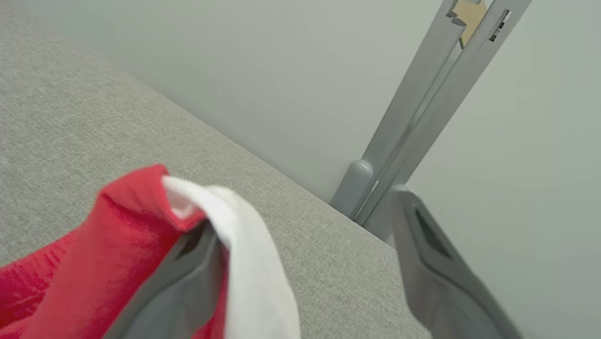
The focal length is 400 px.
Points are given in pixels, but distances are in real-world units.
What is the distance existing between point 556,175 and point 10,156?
534mm

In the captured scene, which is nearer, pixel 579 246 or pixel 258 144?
pixel 579 246

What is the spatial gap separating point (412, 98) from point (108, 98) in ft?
1.160

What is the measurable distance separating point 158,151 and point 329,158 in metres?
0.340

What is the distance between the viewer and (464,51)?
1.517ft

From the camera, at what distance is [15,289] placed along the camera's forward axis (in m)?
0.161

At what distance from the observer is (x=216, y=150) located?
344 mm

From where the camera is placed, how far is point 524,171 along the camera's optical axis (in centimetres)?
48.9

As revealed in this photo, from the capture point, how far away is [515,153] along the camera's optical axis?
1.594 feet

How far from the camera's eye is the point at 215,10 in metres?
0.595

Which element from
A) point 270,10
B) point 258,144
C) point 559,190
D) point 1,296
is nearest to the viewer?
point 1,296

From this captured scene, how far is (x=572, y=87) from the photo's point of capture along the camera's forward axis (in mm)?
426

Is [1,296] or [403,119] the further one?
[403,119]

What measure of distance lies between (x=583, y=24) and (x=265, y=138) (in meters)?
0.438

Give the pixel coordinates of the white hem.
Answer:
(256, 306)

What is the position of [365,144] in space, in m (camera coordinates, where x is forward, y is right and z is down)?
(0.581, 0.093, -0.035)

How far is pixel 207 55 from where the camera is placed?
64.0 cm

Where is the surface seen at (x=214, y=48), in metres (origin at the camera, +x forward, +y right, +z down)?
(0.629, -0.134, -0.188)
